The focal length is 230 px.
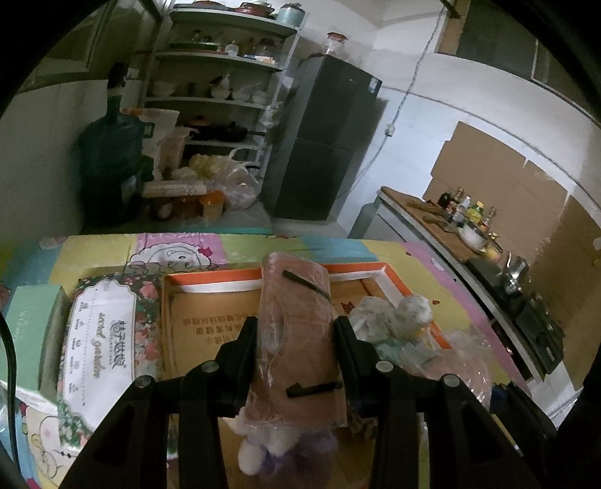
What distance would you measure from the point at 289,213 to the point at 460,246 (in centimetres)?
147.5

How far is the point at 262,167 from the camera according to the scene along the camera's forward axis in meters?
1.94

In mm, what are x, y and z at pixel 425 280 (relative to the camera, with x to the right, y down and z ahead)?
(244, 34, 394)

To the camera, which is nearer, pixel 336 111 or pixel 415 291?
pixel 415 291

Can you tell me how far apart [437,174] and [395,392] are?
5.386ft

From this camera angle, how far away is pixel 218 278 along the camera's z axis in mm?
219

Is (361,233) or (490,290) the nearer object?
(490,290)

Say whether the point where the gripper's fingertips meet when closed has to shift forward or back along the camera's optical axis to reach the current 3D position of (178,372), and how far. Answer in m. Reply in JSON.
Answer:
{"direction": "forward", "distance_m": 0.025}

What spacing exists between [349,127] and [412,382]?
194.7cm

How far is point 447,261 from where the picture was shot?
0.81m

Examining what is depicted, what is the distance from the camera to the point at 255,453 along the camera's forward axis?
0.10 m

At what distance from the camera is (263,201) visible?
2.10 m

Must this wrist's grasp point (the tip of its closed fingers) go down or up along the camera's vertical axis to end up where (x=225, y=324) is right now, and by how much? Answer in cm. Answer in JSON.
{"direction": "down", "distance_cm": 2.4}

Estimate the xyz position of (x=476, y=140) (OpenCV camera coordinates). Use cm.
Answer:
(110.7, -75.9, 95.8)

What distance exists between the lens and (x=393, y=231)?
1.08m

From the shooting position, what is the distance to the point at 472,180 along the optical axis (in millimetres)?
1046

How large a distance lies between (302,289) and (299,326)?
22mm

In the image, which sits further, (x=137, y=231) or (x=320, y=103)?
(x=320, y=103)

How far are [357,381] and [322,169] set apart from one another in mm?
1950

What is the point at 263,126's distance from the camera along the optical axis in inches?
62.96

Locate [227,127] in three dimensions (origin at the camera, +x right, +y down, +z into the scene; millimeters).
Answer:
(-553, -1058, 1522)

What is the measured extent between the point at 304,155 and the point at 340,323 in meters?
1.78

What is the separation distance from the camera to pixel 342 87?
1.31 metres

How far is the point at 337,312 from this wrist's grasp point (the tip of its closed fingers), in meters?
0.14

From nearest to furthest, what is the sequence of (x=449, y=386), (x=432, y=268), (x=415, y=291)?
(x=449, y=386)
(x=415, y=291)
(x=432, y=268)

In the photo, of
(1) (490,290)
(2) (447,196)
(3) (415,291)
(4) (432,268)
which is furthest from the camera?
(2) (447,196)

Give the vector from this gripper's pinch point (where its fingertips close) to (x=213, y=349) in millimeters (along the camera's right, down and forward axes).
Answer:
(-75, 41, 53)
